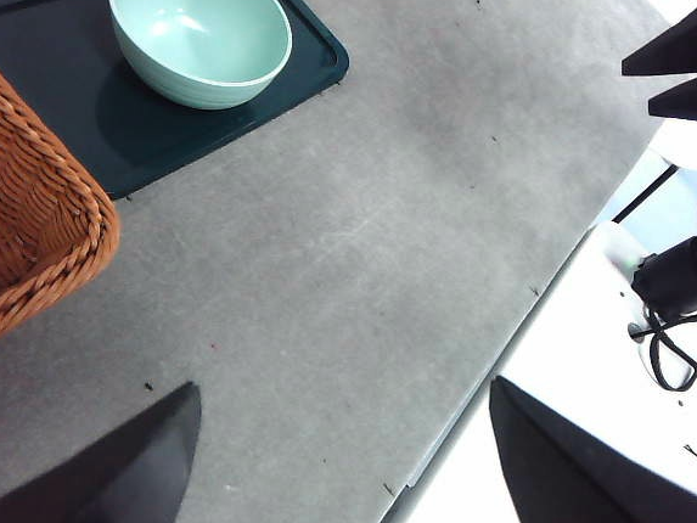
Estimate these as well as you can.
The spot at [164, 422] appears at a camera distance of 0.101 m.
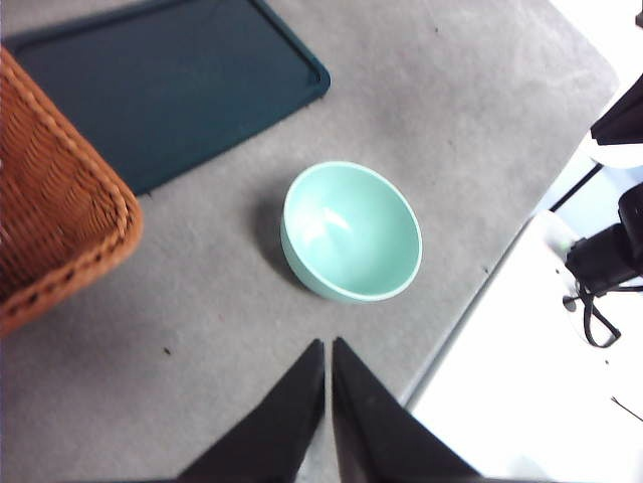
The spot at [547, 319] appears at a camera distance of 0.484 m.
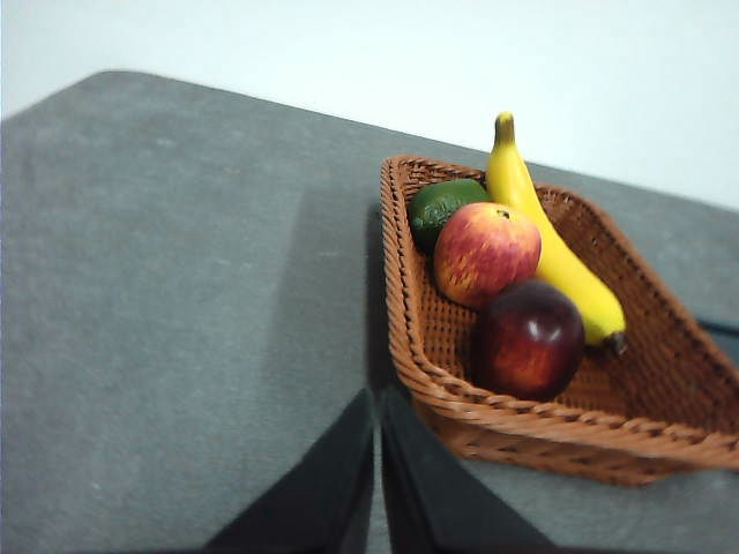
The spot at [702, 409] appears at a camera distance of 0.286 m.
